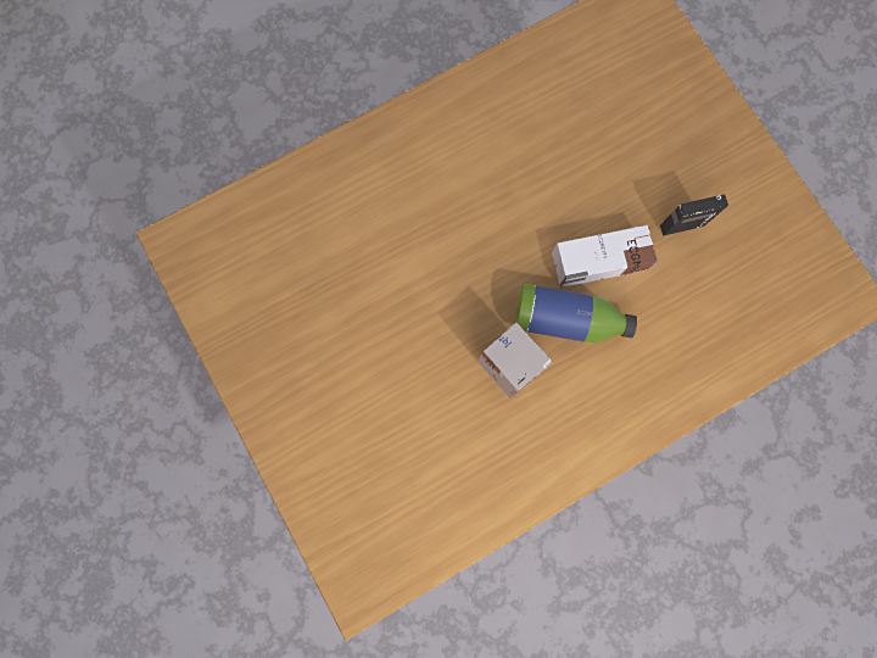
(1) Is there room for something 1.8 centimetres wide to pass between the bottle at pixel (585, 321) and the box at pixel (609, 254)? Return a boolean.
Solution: False
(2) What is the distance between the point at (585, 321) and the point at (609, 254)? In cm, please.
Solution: Around 10.2 centimetres
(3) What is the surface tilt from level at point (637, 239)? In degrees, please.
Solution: Around 0°
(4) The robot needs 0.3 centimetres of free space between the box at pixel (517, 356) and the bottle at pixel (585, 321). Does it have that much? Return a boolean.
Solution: True
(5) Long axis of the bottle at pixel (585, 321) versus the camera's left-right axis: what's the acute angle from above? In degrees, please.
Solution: Around 10°
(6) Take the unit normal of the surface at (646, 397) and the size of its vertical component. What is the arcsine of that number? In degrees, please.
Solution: Around 90°
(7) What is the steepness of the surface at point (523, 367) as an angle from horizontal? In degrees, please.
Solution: Around 0°
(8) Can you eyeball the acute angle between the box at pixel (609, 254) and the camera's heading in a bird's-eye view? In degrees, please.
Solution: Around 77°
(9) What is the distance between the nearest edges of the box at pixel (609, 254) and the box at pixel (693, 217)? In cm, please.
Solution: Around 3.4 centimetres
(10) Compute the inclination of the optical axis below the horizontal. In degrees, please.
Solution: Around 79°
